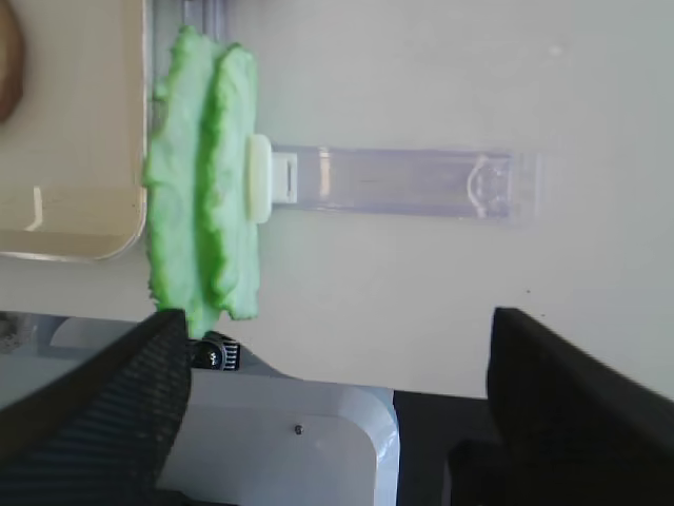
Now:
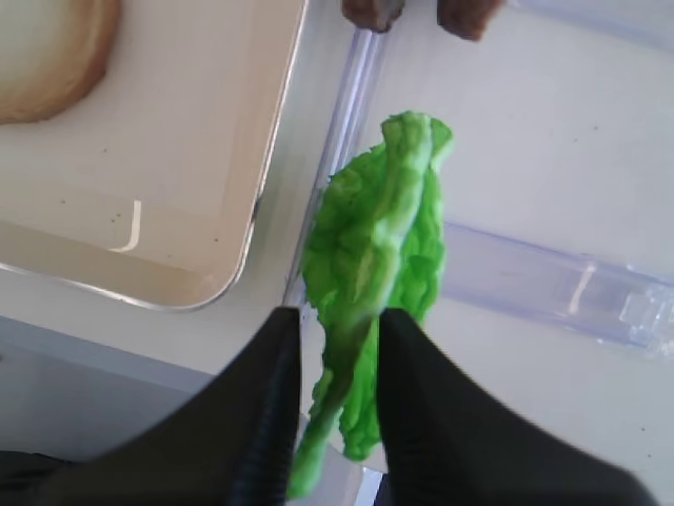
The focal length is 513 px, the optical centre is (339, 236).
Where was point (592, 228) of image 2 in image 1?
[425, 125]
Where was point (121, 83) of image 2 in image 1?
[34, 98]
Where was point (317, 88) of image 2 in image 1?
hidden
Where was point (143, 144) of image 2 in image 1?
[59, 141]
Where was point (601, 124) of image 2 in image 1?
[407, 40]
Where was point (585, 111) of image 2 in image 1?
[390, 33]
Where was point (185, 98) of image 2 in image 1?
[83, 98]
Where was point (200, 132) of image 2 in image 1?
[99, 121]
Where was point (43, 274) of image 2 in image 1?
out of view
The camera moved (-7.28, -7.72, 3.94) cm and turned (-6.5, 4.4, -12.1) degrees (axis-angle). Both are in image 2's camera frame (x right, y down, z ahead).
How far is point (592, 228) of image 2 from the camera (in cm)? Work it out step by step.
In image 1: (425, 125)
Lens distortion: small
With the camera's turn undone = (425, 125) rotated by (6.5, -4.4, 12.1) degrees = (415, 81)
Parallax in x = 415 - 592 = -177 px
Pixels from centre = 415 - 339 = 76 px
Depth = (focal length * move right - pixels from centre * move ahead) / parallax = (513 * (-7.28) - 76 * 3.94) / (-177) = (-3734.64 - 299.44) / (-177) = -4034.08 / (-177) = 22.8 cm
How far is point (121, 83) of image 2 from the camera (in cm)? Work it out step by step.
In image 1: (34, 98)
Lens distortion: small
With the camera's turn undone = (34, 98) rotated by (6.5, -4.4, 12.1) degrees = (9, -48)
Parallax in y = -48 - 83 = -131 px
Pixels from centre = -48 - 236 = -284 px
Depth = (focal length * move down - pixels from centre * move ahead) / parallax = (513 * (-7.72) - (-284) * 3.94) / (-131) = (-3960.36 - (-1118.96)) / (-131) = -2841.4 / (-131) = 21.7 cm
